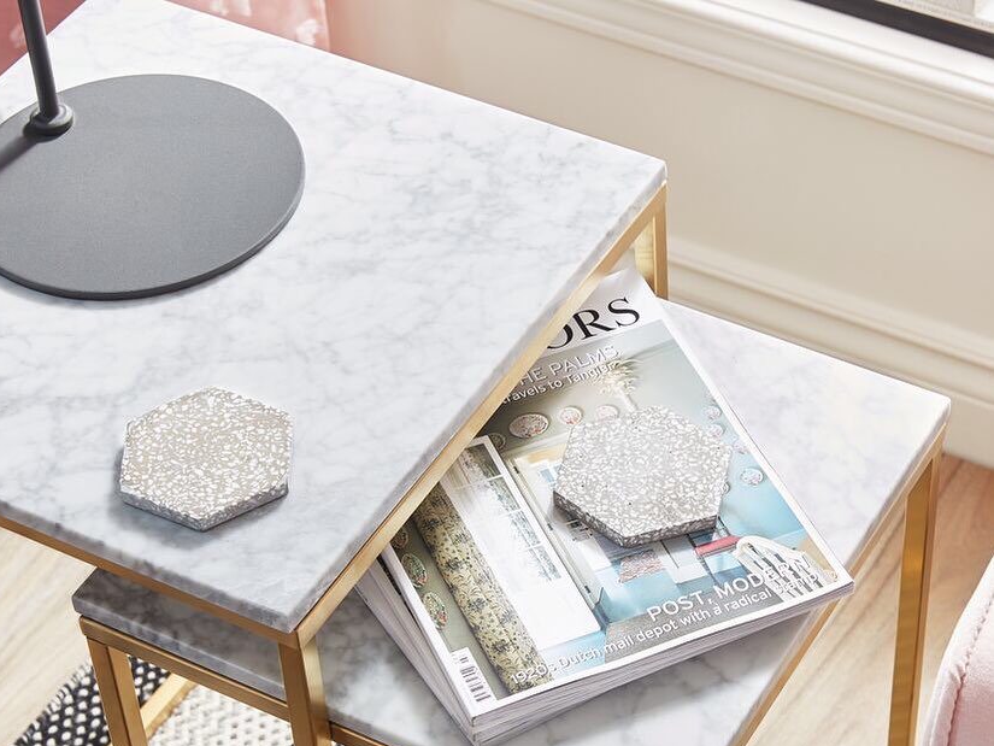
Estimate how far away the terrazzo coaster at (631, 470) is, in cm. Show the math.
Opposite edges: (556, 477), (727, 477)
Physical size ≈ 9.5 cm
Size in pixels = 727 - 556 = 171 px
Focal length ≈ 3180 px
Depth = focal length · physical size / size in pixels = 3180 · 9.5 / 171 = 176.7 cm
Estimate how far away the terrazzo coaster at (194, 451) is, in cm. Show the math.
Opposite edges: (118, 460), (291, 460)
Physical size ≈ 9.2 cm
Size in pixels = 291 - 118 = 173 px
Depth = focal length · physical size / size in pixels = 3180 · 9.2 / 173 = 169.1 cm
